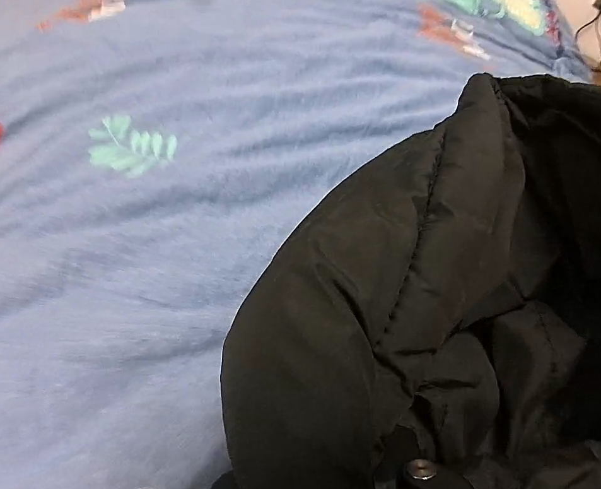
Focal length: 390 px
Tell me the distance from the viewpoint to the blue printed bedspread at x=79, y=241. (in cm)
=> Close to 22.2cm.
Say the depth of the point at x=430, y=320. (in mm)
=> Looks like 100mm.
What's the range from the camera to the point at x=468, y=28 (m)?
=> Close to 0.580m.
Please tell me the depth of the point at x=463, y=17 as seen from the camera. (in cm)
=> The depth is 60.2cm.
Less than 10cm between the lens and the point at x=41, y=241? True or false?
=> False
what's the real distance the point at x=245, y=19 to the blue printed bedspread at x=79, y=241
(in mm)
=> I get 365mm.
